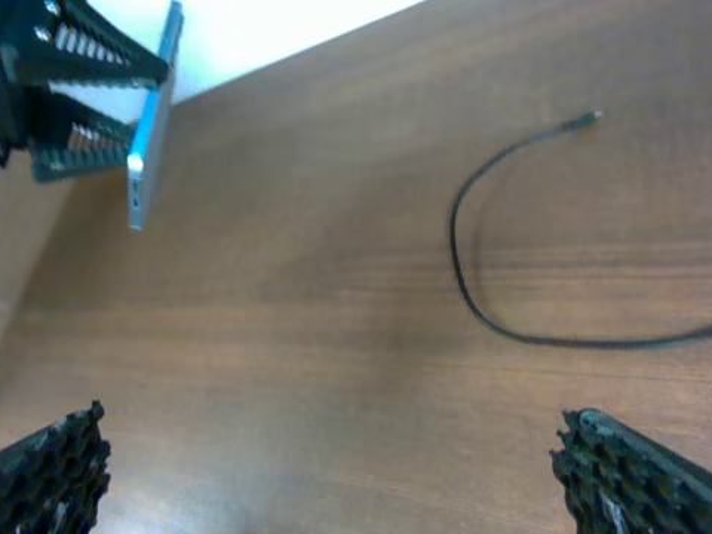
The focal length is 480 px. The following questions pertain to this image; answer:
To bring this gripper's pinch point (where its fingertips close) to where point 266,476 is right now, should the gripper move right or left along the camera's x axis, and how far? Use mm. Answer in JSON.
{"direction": "left", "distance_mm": 79}

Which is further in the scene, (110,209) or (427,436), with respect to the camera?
(110,209)

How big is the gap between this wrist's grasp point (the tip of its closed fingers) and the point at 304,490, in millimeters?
360

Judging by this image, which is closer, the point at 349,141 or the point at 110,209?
the point at 349,141

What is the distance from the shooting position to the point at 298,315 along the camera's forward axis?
507 mm

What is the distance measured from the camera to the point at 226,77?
2.712 ft

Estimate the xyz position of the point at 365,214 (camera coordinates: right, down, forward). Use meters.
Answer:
(0.010, -0.057, 0.519)

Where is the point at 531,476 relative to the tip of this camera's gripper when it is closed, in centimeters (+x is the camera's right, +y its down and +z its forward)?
(12.4, 10.9, 23.8)

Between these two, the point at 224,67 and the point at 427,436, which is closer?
the point at 427,436

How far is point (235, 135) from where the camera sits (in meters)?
0.74

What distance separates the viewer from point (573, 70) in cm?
46.1

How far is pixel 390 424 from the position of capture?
400mm

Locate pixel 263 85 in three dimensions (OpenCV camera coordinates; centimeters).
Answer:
(-14.8, -28.9, 75.9)

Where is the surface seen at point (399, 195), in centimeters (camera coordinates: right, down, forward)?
(4.5, -7.5, 50.6)

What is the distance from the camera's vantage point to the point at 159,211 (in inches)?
29.84

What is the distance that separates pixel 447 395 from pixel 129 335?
46.7 cm

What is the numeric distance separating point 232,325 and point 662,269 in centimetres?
41.9

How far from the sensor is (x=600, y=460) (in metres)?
0.09

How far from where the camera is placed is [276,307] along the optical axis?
1.733 feet

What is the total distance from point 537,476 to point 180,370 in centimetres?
40.9

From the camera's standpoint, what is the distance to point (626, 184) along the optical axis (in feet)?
1.27

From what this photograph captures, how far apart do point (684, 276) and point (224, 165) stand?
58.9 centimetres

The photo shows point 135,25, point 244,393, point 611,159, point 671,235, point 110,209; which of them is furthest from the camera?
point 110,209

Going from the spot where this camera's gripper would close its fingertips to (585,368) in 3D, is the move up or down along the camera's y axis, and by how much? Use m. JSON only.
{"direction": "down", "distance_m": 0.037}

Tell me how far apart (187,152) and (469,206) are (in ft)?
1.75

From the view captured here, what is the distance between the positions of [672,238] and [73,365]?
74.9 cm

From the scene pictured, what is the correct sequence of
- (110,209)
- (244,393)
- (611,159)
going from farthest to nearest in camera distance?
1. (110,209)
2. (244,393)
3. (611,159)
